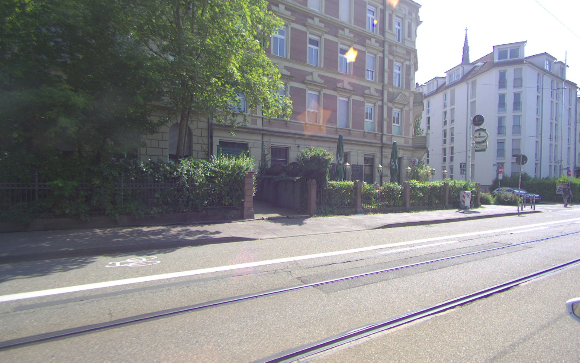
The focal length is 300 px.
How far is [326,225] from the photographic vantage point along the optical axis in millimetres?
10391

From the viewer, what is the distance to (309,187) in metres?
12.4

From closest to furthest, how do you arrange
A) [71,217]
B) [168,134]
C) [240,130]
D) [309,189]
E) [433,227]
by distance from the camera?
[71,217], [433,227], [309,189], [168,134], [240,130]

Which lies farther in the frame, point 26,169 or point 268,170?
point 268,170

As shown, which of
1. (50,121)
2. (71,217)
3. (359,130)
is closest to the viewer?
(50,121)

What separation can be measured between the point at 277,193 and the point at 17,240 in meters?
9.72

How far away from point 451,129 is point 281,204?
38.5 m

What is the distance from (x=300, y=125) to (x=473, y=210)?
35.5 ft

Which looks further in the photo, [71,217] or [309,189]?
[309,189]

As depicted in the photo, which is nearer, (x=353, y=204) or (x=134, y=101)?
(x=134, y=101)

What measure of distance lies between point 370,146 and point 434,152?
2978 centimetres

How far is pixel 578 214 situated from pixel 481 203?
6.16 meters

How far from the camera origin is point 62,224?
26.9 ft

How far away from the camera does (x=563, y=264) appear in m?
5.60

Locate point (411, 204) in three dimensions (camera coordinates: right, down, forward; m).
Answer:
(6.47, 1.07, 16.07)

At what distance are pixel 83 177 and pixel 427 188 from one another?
53.0 ft

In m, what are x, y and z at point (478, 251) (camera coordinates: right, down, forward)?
(4.05, 1.41, 6.49)

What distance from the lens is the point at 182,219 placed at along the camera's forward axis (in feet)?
32.3

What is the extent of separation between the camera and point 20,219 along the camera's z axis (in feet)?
25.2

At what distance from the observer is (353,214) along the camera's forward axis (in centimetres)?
1280

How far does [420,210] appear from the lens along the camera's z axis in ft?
48.3

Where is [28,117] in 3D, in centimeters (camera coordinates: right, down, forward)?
(-725, -174, 817)

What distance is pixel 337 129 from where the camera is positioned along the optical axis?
2085cm
